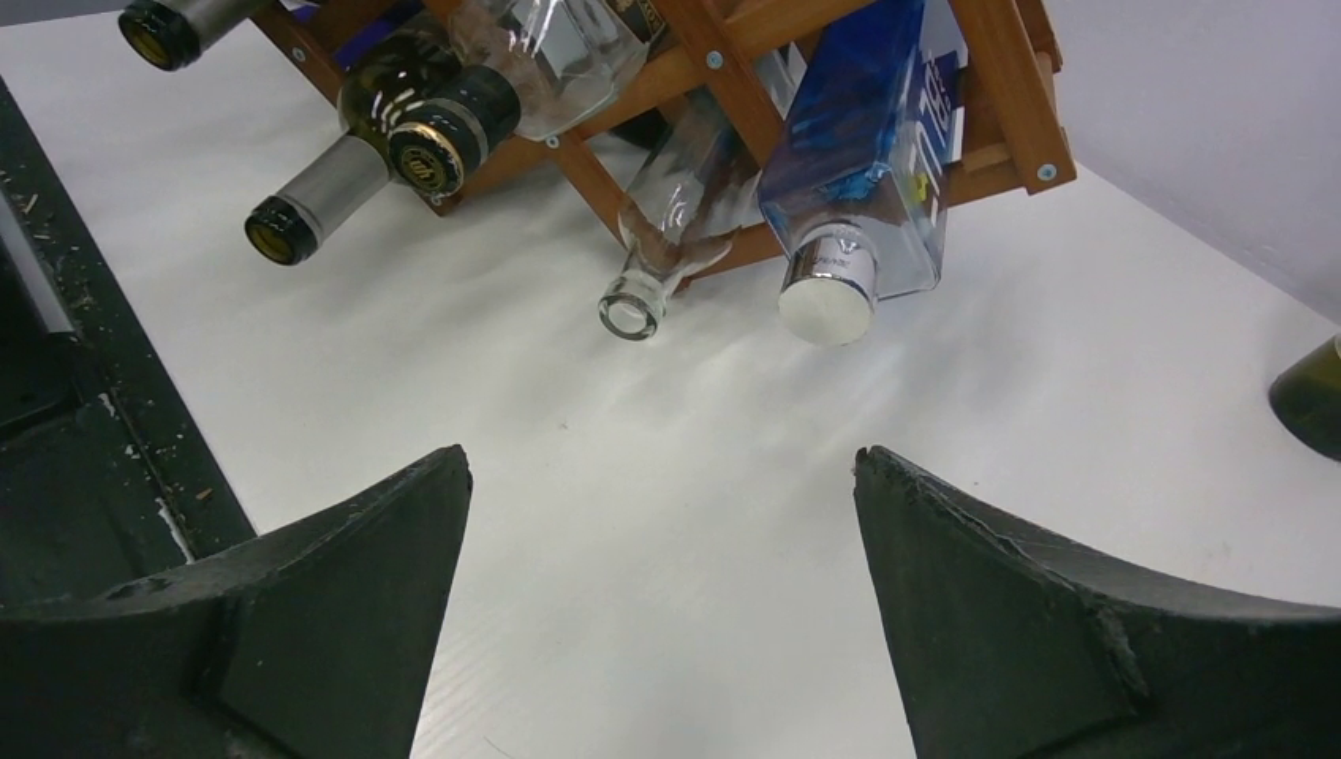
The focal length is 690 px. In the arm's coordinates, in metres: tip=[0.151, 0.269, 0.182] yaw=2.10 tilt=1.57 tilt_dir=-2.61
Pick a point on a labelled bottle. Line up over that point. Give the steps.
Labelled bottle: pixel (411, 62)
Going straight down, the gripper lands at: (596, 683)
Gap right in the picture ≈ -0.121 m
Gap up in the picture ≈ 0.266 m
Picture right, in the arm's axes = (cos(yaw), sin(yaw)) = (cos(2.10), sin(2.10)) = (-0.505, 0.863)
Picture up, in the arm's axes = (-sin(yaw), cos(yaw)) = (-0.863, -0.505)
Move = gap right · picture right + gap up · picture up = -0.121 · (-0.505, 0.863) + 0.266 · (-0.863, -0.505) = (-0.168, -0.239) m
Target = tip + move = (0.151, 0.269) + (-0.168, -0.239) = (-0.017, 0.030) m
Distance to move = √((-0.168)² + (-0.239)²) = 0.292 m
Already lined up (within 0.02 m)? 0.292 ≥ 0.02, so no
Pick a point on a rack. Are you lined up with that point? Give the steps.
Rack: pixel (1017, 130)
Going straight down, the gripper lands at: (596, 683)
Gap right in the picture ≈ 0.157 m
Gap up in the picture ≈ 0.189 m
Picture right, in the arm's axes = (cos(yaw), sin(yaw)) = (cos(2.10), sin(2.10)) = (-0.505, 0.863)
Picture up, in the arm's axes = (-sin(yaw), cos(yaw)) = (-0.863, -0.505)
Move = gap right · picture right + gap up · picture up = 0.157 · (-0.505, 0.863) + 0.189 · (-0.863, -0.505) = (-0.242, 0.040) m
Target = tip + move = (0.151, 0.269) + (-0.242, 0.040) = (-0.091, 0.309) m
Distance to move = √((-0.242)² + 0.040²) = 0.245 m
Lined up (within 0.02 m)? 0.245 ≥ 0.02, so no
